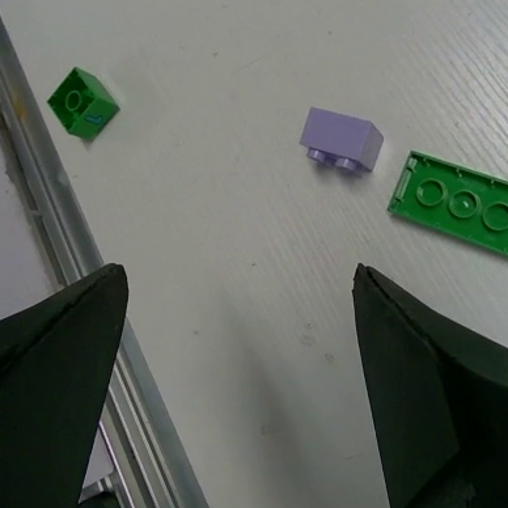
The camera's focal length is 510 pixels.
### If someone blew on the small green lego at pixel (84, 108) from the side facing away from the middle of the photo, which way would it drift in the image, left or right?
right

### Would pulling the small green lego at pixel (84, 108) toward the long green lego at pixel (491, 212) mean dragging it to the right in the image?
yes

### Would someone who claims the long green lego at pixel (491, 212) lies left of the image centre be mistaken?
yes

